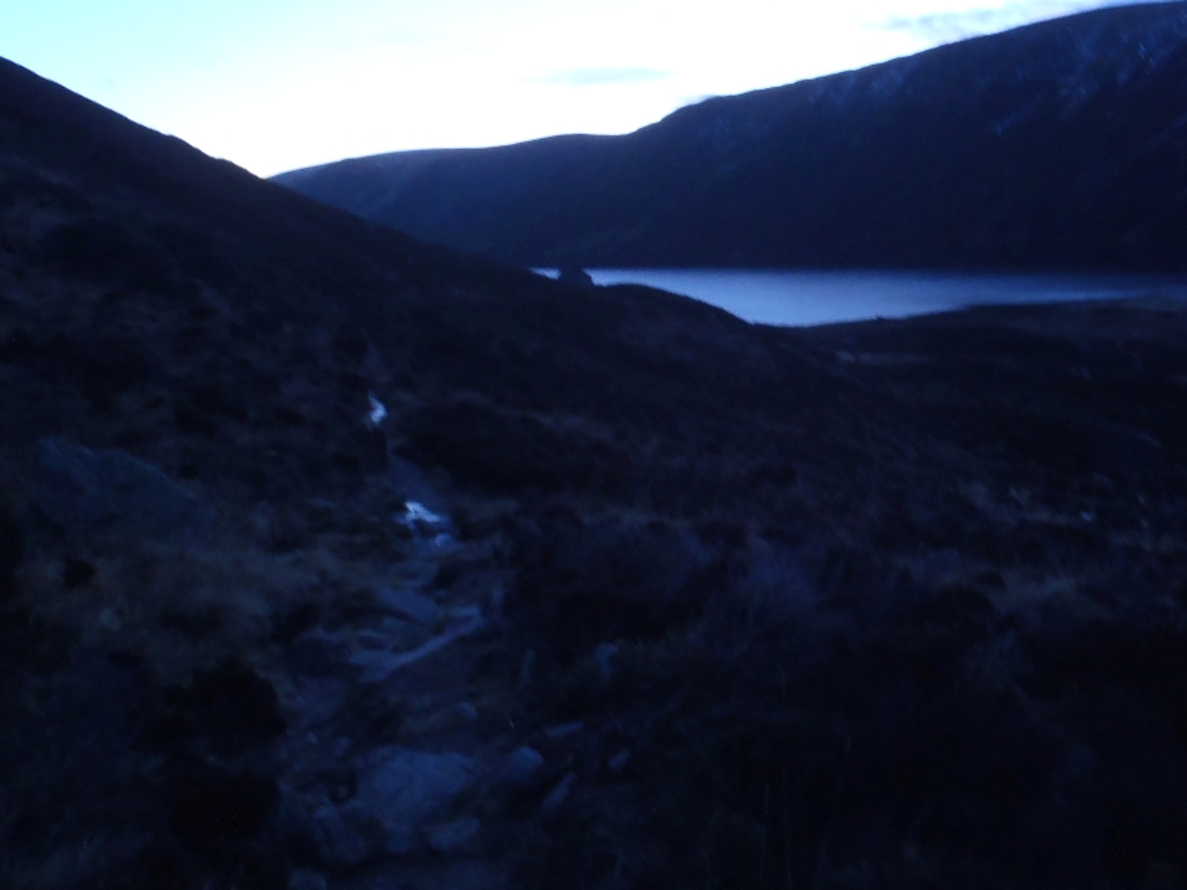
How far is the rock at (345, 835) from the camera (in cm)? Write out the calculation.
Endpoints: (328, 801), (350, 867)
Real size ≈ 19.9 cm
Size in the image = √((350 − 328)² + (867 − 801)²) = 70 px
Focal length ≈ 1280 px
Depth = focal length × real size ÷ size in the image = 1280 × 19.9 ÷ 70 = 363.9 cm
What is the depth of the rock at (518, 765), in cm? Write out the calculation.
Endpoints: (501, 782), (538, 752)
Real size ≈ 15.3 cm
Size in the image = √((538 − 501)² + (782 − 752)²) = 48 px
Depth = focal length × real size ÷ size in the image = 1280 × 15.3 ÷ 48 = 408.0 cm
